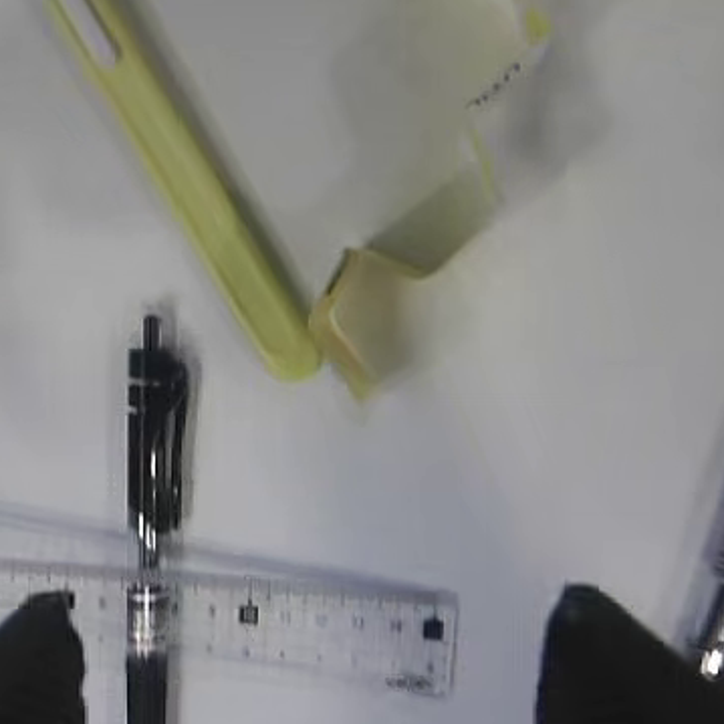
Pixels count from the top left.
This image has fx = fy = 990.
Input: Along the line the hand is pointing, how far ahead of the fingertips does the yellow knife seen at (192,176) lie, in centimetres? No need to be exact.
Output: Something like 16 cm.
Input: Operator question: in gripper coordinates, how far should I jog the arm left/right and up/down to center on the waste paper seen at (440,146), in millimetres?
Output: You'd move 38 mm to the right and 30 mm up.
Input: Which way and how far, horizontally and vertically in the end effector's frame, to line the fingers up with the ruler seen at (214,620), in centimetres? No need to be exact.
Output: The in-plane displacement from the gripper axis to the ruler seen at (214,620) amounts to 2 cm to the left and 9 cm down.
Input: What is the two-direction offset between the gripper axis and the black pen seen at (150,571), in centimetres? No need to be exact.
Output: In the gripper frame, pointing the fingers straight at the black pen seen at (150,571) calls for a shift of 4 cm to the left and 8 cm down.
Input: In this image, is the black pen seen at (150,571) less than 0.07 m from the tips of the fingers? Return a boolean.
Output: false
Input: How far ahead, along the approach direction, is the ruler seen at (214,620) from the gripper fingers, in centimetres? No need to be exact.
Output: 12 cm.
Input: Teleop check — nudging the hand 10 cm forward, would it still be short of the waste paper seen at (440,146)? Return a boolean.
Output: true
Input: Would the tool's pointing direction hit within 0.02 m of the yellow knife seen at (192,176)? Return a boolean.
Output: false
